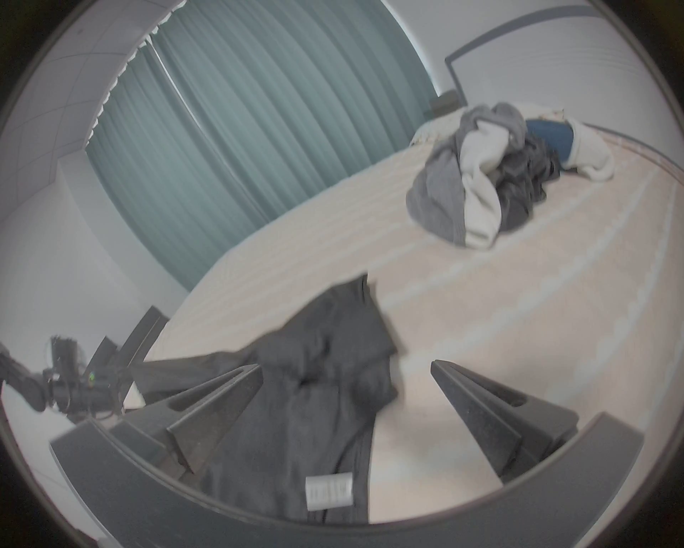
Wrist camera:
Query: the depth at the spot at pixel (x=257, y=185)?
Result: Close to 53.4 inches.
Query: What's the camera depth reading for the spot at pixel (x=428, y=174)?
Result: Maybe 9.2 inches.
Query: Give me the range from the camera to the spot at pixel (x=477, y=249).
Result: Approximately 7.3 inches.
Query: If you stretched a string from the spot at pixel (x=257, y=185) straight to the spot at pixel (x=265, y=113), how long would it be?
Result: That's roughly 22.5 inches.
